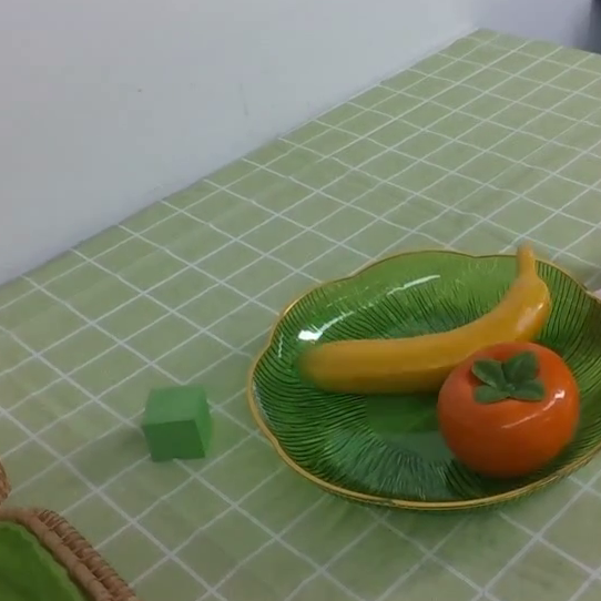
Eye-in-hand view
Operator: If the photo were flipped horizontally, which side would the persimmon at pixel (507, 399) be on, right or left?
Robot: left
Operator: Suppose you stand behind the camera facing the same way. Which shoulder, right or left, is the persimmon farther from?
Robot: left
